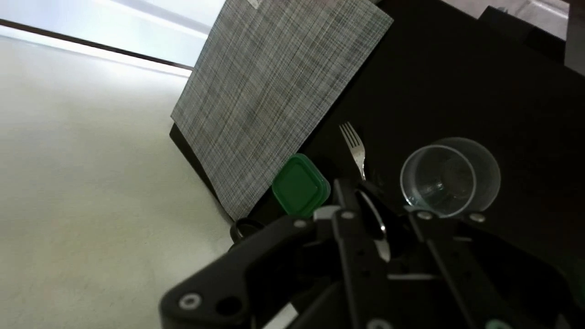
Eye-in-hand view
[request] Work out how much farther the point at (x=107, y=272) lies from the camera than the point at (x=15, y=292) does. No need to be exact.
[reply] ~68 millimeters.
